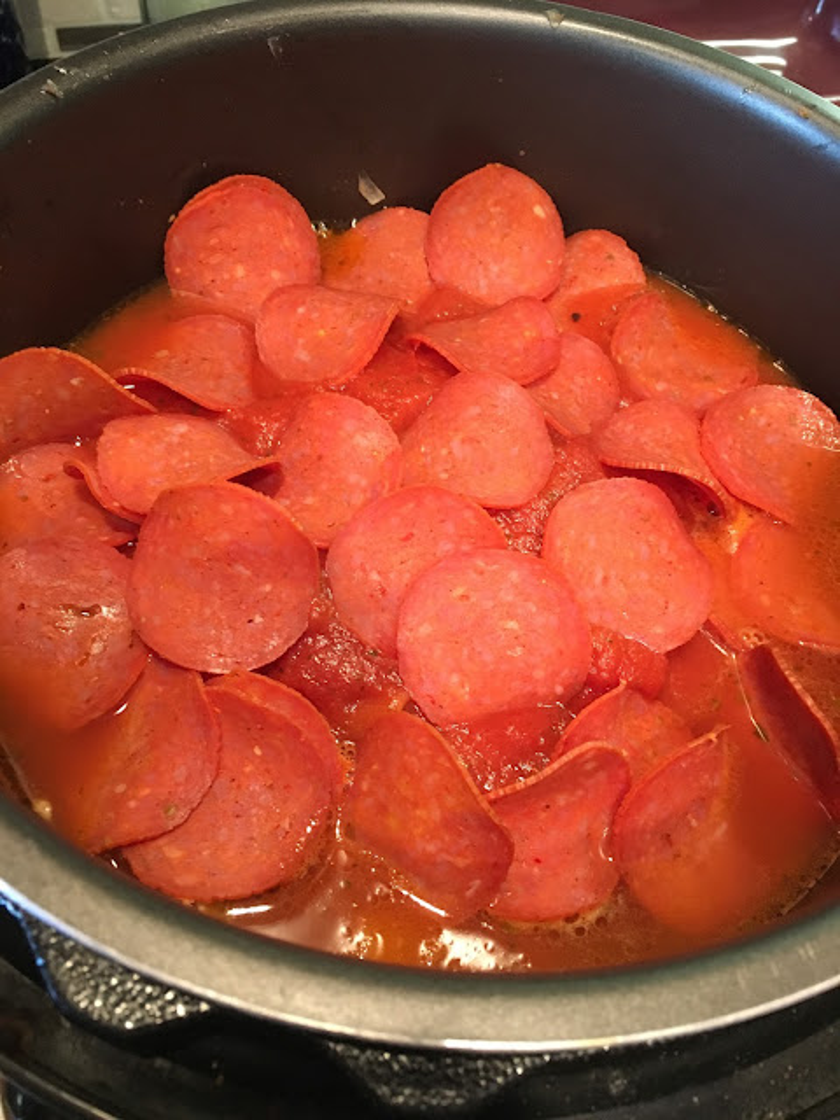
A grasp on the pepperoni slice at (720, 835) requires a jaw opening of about 3.9 cm.
